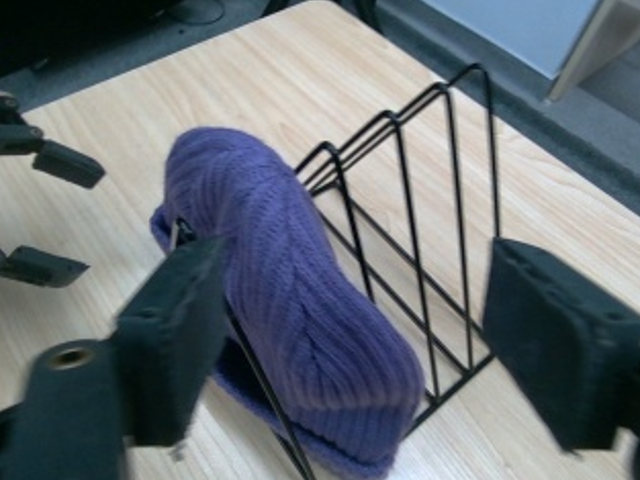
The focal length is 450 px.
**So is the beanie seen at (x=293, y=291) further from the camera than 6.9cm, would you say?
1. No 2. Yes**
2.

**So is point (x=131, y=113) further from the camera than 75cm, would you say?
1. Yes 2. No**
2.

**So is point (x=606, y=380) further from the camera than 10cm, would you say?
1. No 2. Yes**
1.

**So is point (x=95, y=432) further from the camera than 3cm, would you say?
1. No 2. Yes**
2.

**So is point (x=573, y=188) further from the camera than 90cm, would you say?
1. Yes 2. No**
2.

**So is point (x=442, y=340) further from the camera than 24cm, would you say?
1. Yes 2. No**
1.

